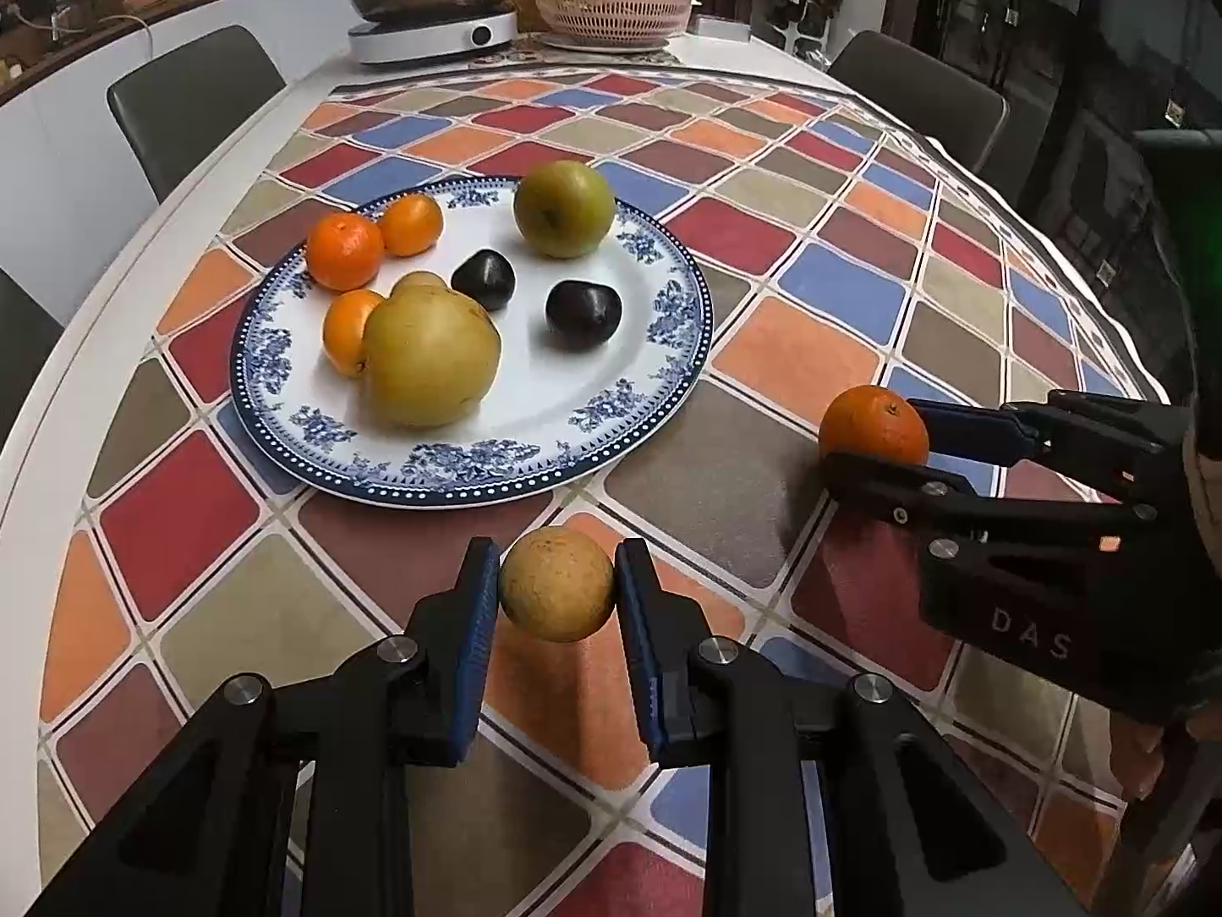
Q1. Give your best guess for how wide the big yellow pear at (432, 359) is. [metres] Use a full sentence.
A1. The breadth of the big yellow pear at (432, 359) is about 0.047 m.

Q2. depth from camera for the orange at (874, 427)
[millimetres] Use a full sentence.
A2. The distance from the camera to the orange at (874, 427) is 146 mm.

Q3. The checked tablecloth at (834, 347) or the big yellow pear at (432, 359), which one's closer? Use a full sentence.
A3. Weighing the big yellow pear at (432, 359) against the checked tablecloth at (834, 347) for camera distance, the nearer is the big yellow pear.

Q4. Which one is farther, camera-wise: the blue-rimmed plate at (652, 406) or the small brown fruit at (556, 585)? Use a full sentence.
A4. In terms of distance to the camera, between the blue-rimmed plate at (652, 406) and the small brown fruit at (556, 585) the larger belongs to the blue-rimmed plate.

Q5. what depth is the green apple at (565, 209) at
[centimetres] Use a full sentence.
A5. The z-distance from the camera to the green apple at (565, 209) is 22.3 cm.

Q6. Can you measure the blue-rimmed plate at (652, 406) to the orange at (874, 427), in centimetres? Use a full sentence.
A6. The blue-rimmed plate at (652, 406) and the orange at (874, 427) sit about 7.7 cm from each other.

